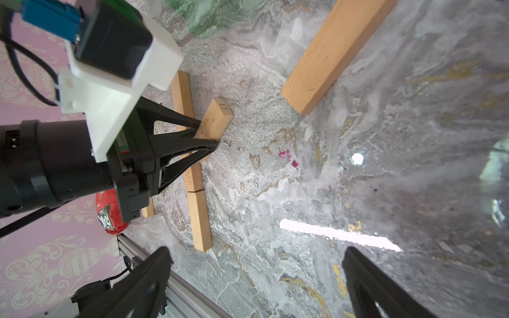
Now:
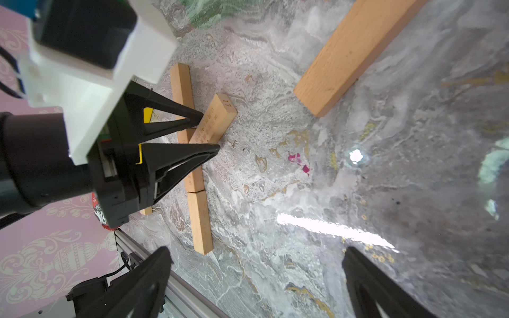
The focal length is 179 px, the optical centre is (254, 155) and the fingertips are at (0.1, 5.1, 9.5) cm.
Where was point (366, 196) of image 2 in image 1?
[348, 185]
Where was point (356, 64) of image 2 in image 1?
[332, 67]
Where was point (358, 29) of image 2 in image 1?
[333, 36]
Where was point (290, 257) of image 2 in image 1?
[283, 249]
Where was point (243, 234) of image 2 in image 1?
[240, 230]
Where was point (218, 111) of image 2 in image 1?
[216, 114]
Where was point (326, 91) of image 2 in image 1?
[308, 91]
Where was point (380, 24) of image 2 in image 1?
[350, 31]
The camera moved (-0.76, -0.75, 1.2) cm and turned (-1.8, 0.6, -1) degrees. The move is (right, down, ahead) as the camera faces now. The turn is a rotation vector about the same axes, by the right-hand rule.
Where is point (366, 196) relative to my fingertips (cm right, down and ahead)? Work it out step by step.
In image 1: (348, 185)
Lens distortion: small
Without the rotation = (348, 185) rotated by (1.8, -0.6, 1) degrees = (345, 181)
Disparity in x = 345 - 366 = -21 px
Pixels from centre = 345 - 254 = 91 px
Depth = (focal length * move right - pixels from centre * move ahead) / disparity = (179 * (-0.76) - 91 * 1.2) / (-21) = (-136.04 - 109.2) / (-21) = -245.24 / (-21) = 11.7 cm
Right of the camera: about 7.4 cm
Down from the camera: about 2.5 cm
Offset = (right, down, depth) - fingertips = (7.4, 2.5, 11.7) - (0.1, 5.1, 9.5) = (7.3, -2.6, 2.2) cm
Between the fingers? no
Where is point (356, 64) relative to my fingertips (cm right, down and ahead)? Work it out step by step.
In image 1: (332, 67)
Lens distortion: small
Without the rotation = (332, 67) rotated by (1.8, -0.6, 1) degrees = (333, 62)
Disparity in x = 333 - 356 = -23 px
Pixels from centre = 333 - 254 = 79 px
Depth = (focal length * move right - pixels from centre * move ahead) / disparity = (179 * (-0.76) - 79 * 1.2) / (-23) = (-136.04 - 94.8) / (-23) = -230.84 / (-23) = 10.0 cm
Right of the camera: about 5.7 cm
Down from the camera: about -4.8 cm
Offset = (right, down, depth) - fingertips = (5.7, -4.8, 10.0) - (0.1, 5.1, 9.5) = (5.6, -9.9, 0.5) cm
Between the fingers? no
